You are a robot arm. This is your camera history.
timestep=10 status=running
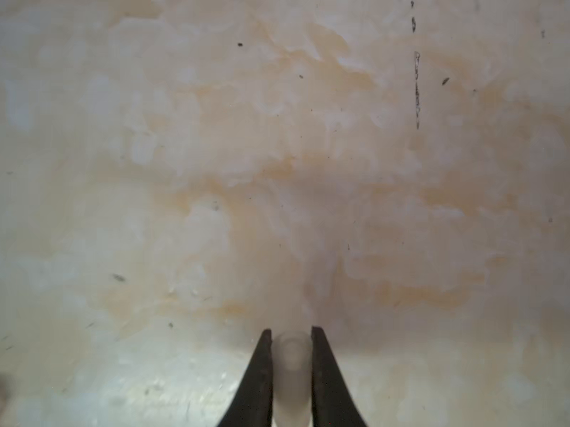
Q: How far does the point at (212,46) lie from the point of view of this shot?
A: Roughly 13.3 cm
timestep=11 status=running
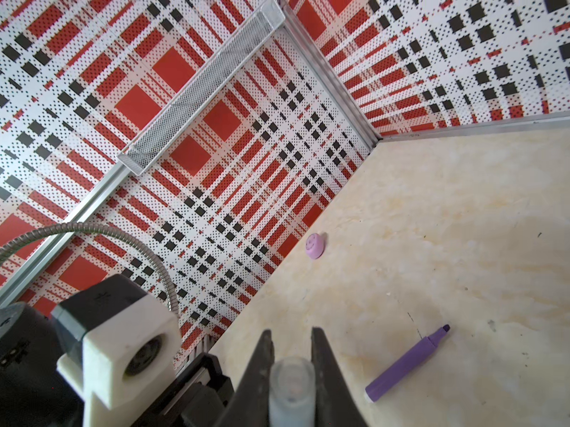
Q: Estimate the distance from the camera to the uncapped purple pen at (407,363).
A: Roughly 26.8 cm
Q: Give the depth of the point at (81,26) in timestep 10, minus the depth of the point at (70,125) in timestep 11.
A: -38.2 cm
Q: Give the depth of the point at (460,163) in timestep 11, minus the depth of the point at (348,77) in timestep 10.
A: 27.2 cm
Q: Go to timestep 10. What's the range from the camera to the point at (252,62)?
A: Roughly 13.3 cm
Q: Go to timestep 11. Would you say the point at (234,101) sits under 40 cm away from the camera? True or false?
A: False
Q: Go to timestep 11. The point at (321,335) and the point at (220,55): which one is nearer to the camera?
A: The point at (321,335)
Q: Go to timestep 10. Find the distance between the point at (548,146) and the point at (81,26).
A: Roughly 27.0 cm
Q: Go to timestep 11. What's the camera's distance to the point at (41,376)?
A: Roughly 15.0 cm
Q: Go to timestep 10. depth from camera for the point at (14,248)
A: Roughly 12.5 cm
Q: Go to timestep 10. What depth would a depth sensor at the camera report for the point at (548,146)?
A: Roughly 13.3 cm
